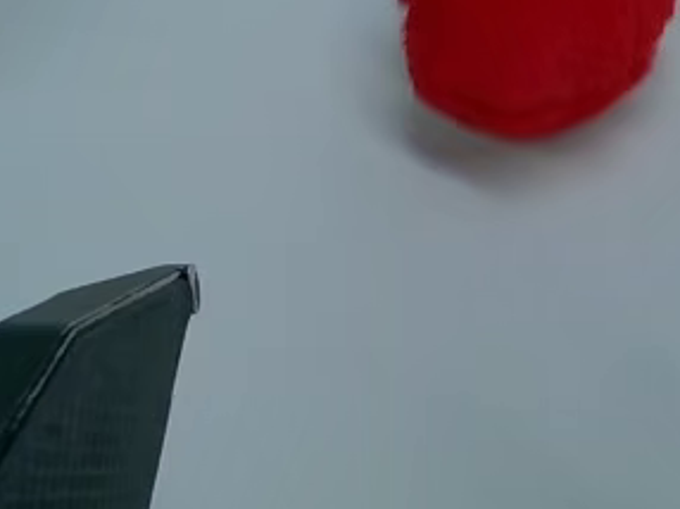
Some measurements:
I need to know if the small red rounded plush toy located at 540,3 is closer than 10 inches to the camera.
yes
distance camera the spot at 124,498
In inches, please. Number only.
3.3
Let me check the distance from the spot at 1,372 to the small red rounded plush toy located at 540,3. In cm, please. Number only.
14.9
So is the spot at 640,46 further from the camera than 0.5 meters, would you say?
no
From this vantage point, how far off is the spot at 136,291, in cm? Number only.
8.9
